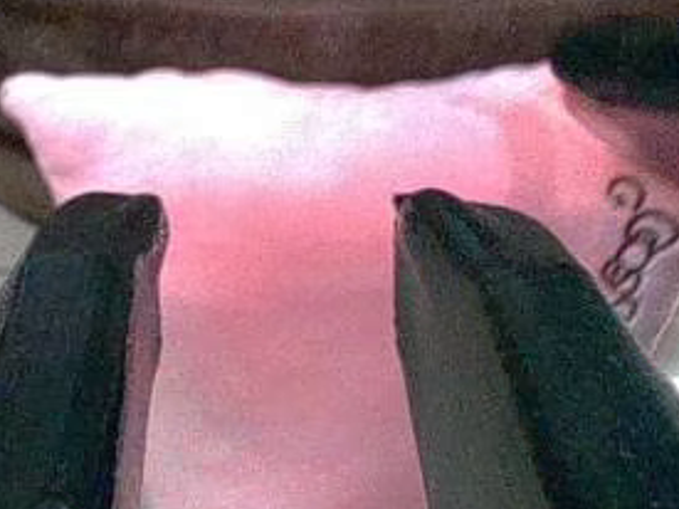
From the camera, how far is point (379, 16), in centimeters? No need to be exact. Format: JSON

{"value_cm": 38}

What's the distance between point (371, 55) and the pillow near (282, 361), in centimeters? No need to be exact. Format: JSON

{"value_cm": 12}

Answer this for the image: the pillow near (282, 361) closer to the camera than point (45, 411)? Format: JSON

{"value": false}

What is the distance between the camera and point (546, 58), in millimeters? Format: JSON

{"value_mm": 401}

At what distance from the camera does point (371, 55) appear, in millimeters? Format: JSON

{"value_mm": 399}

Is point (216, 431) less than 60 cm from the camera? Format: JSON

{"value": true}

